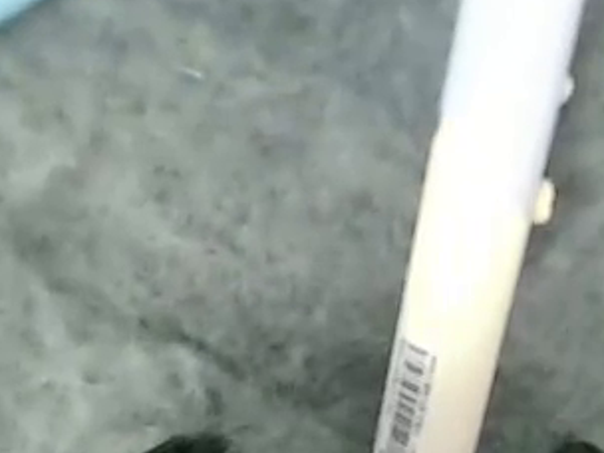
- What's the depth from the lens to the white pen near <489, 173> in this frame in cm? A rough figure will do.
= 10
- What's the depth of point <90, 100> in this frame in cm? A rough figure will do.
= 11
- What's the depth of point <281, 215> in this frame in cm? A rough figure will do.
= 11
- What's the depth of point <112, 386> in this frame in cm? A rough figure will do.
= 12
